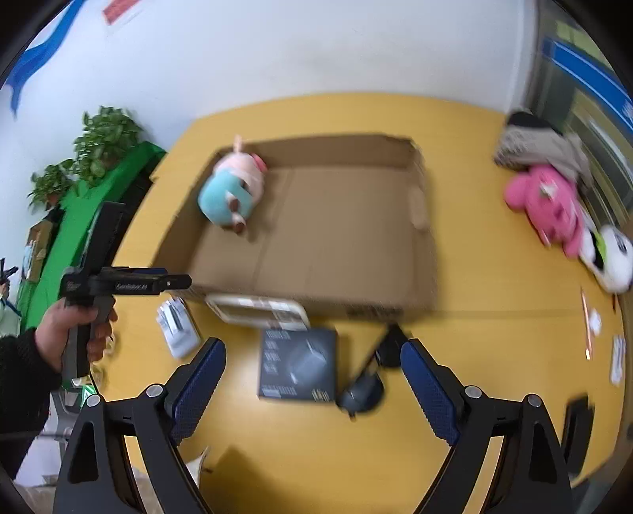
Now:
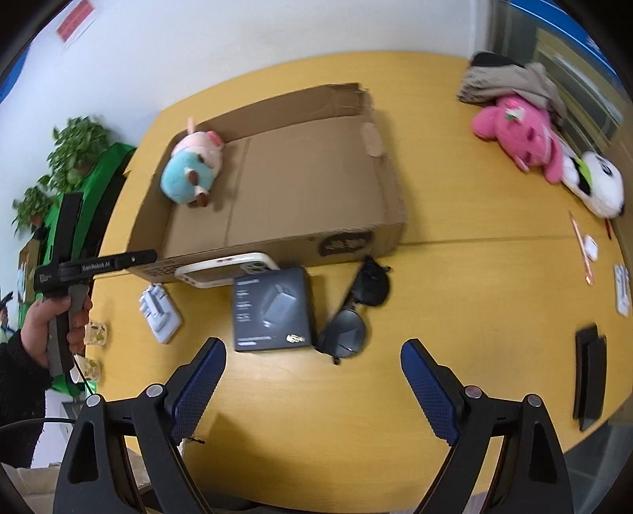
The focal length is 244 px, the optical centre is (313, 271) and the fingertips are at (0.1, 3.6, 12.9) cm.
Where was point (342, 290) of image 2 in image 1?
[365, 350]
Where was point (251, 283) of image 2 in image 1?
[283, 339]
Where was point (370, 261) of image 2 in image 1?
[396, 330]
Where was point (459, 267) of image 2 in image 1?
[475, 340]
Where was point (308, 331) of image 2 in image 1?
[333, 390]
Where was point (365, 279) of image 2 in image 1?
[390, 346]
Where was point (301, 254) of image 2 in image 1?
[332, 311]
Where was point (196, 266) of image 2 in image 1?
[227, 300]
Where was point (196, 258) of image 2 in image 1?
[227, 291]
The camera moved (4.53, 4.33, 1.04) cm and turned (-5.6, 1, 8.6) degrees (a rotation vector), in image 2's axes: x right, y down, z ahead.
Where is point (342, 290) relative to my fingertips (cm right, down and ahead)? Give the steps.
In image 1: (365, 350)
Lens distortion: too large to triangulate
Estimated depth ≈ 32.4 cm
Right of the camera = (x − centre x) × depth ÷ focal length = (342 − 313) × 32.4 ÷ 244 = 3.9 cm
Down from the camera = (y − centre y) × depth ÷ focal length = (290 − 271) × 32.4 ÷ 244 = 2.5 cm
From the fingertips = (right, down, depth) − fingertips = (3.9, 2.5, 32.4) − (0.1, 3.6, 12.9) = (3.8, -1.1, 19.5) cm
Would closing now pinch that exact spot? no
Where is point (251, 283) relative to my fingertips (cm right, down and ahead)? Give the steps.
In image 1: (283, 339)
Lens distortion: small
Without the rotation = (283, 339) rotated by (5.6, -1, -8.6) degrees = (288, 318)
Parallax in x = 288 − 251 = 37 px
Pixels from centre = 288 − 313 = -25 px
Depth = (focal length × move right − pixels from centre × move ahead) ÷ parallax = (244 × 4.53 − (-25) × 1.04) ÷ 37 = (1105.32 − (-26)) ÷ 37 = 1131.32 ÷ 37 = 30.6 cm
Right of the camera ≈ -7.9 cm
Down from the camera ≈ 1.6 cm
From the fingertips = (right, down, depth) − fingertips = (-7.9, 1.6, 30.6) − (0.1, 3.6, 12.9) = (-8.0, -2.0, 17.7) cm
Would closing now pinch that exact spot? no
